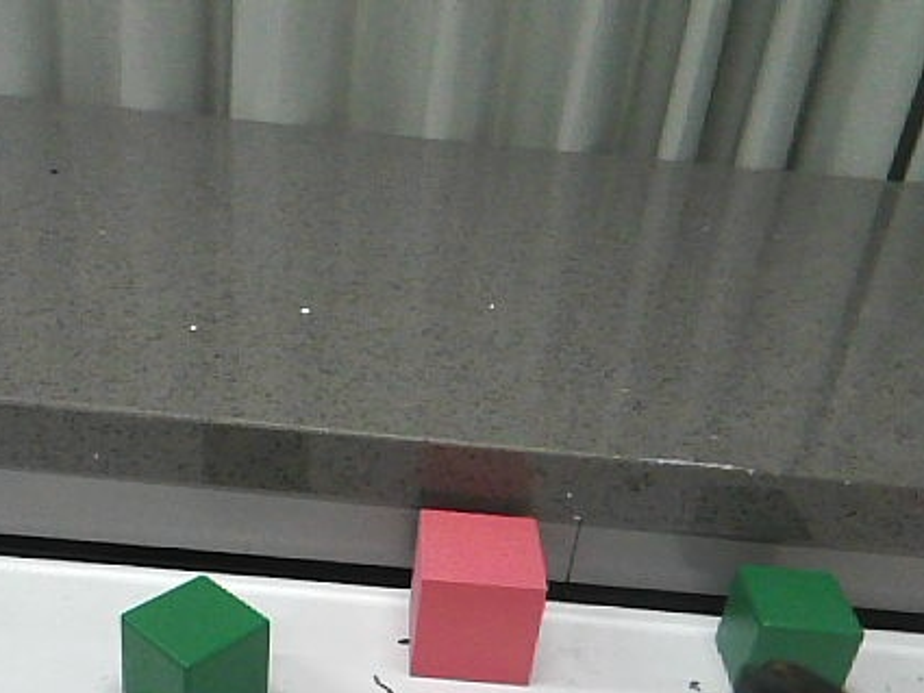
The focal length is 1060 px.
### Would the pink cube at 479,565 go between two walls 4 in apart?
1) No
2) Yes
2

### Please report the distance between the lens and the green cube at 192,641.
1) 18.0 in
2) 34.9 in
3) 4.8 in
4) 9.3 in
1

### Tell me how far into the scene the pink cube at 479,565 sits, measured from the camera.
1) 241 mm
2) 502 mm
2

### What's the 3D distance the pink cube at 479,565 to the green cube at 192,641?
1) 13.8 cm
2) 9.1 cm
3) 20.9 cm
1

